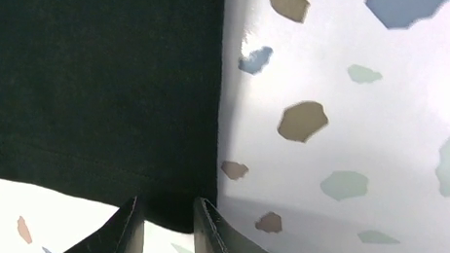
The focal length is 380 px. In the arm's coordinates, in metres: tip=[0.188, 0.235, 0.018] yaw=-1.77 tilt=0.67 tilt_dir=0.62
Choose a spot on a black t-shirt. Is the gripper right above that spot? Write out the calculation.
Black t-shirt: at (48, 49)
Spot straight below the gripper: (178, 197)
Error right in the picture ≈ -0.059 m
Error up in the picture ≈ 0.054 m
Picture right, in the arm's axes = (cos(yaw), sin(yaw)) = (cos(-1.77), sin(-1.77)) = (-0.198, -0.980)
Picture up, in the arm's axes = (-sin(yaw), cos(yaw)) = (0.980, -0.198)
Move = error right · picture right + error up · picture up = -0.059 · (-0.198, -0.980) + 0.054 · (0.980, -0.198) = (0.065, 0.047) m
Goal = tip + move = (0.188, 0.235) + (0.065, 0.047) = (0.253, 0.282) m
Distance to move = √(0.065² + 0.047²) = 0.080 m
Lined up (within 0.02 m)? 0.080 ≥ 0.02, so no
